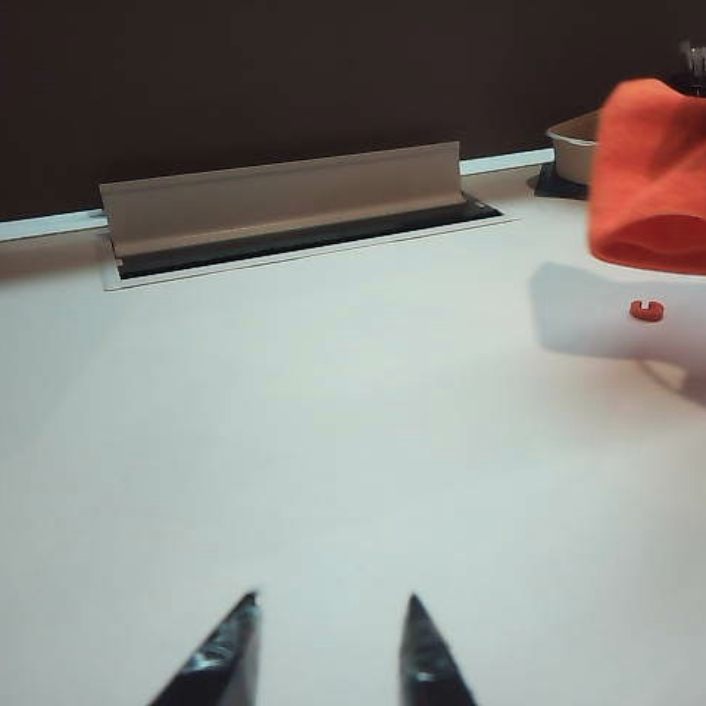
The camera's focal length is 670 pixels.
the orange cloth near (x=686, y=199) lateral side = right
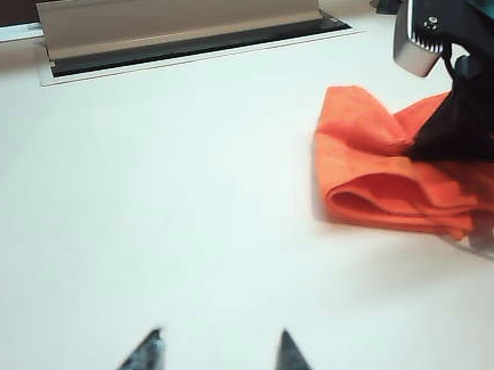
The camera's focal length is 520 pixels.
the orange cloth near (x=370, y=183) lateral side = right
